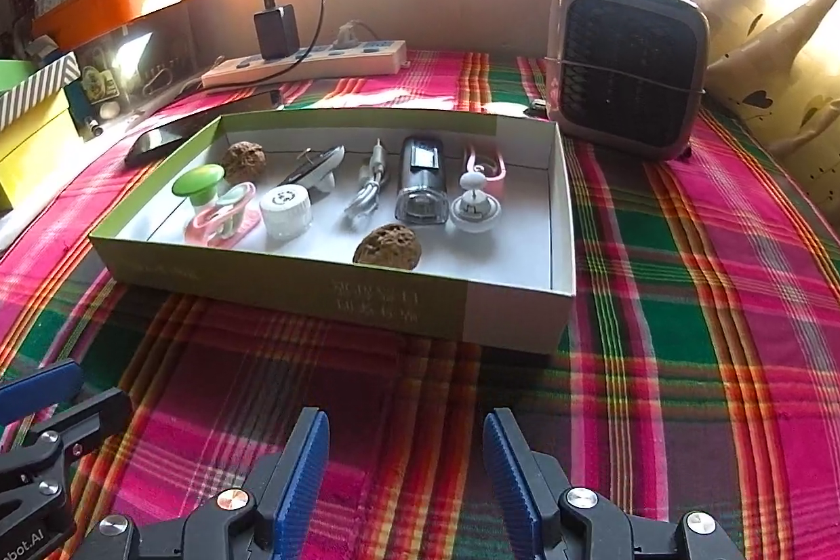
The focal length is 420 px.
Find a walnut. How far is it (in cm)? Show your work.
Position in the image: (392, 246)
Endpoints: (361, 241), (421, 249)
Size in pixels = √((421 - 361)² + (249 - 241)²) = 61 px
Physical size ≈ 2.6 cm
Depth = focal length × physical size / size in pixels = 420 × 2.6 / 61 = 17.9 cm
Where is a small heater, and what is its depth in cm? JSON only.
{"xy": [626, 62], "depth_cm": 21.3}
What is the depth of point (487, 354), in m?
0.162
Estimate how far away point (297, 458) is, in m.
0.092
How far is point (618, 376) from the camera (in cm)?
15.0
